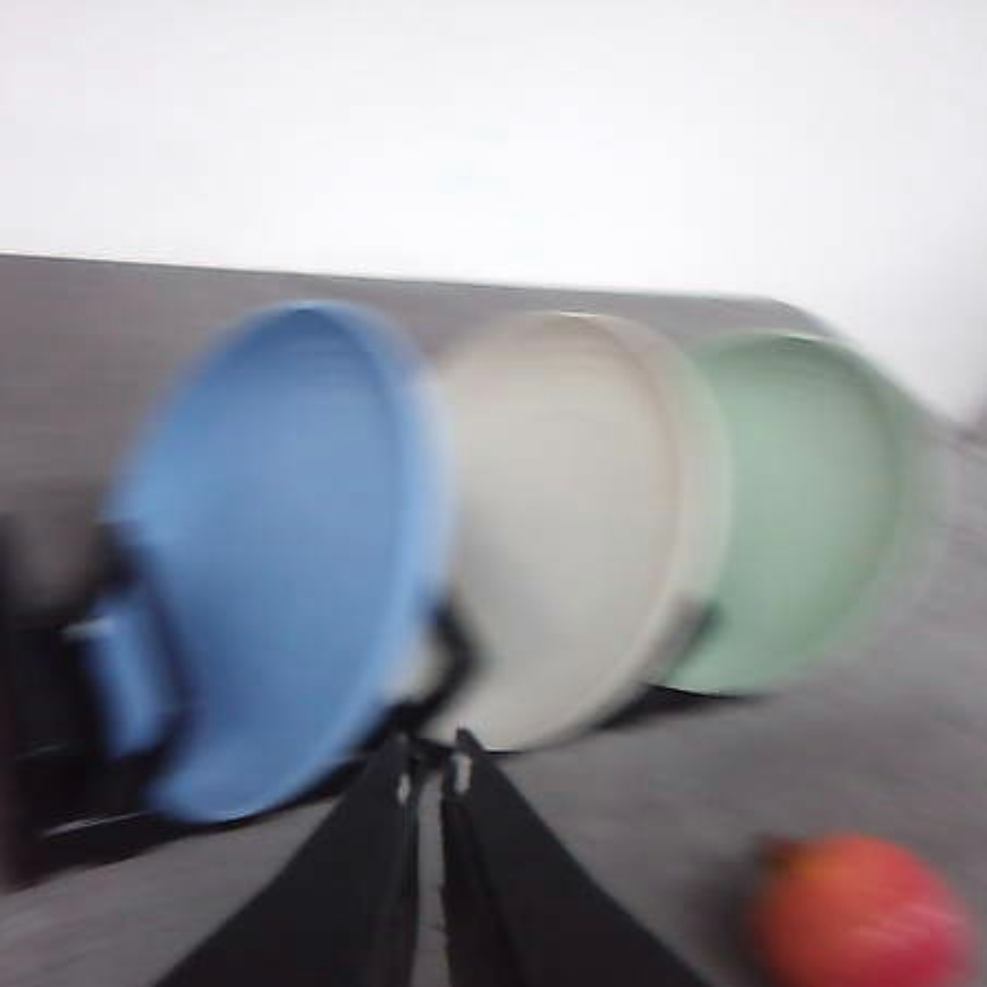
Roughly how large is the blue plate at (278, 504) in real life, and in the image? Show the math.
Real size ≈ 20.0 cm
Edge pixels: (235, 815), (307, 304)
Size in pixels = √((307 - 235)² + (815 - 304)²) = 516 px
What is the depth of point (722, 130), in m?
0.939
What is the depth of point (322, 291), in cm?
83.0
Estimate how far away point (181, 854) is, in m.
0.402
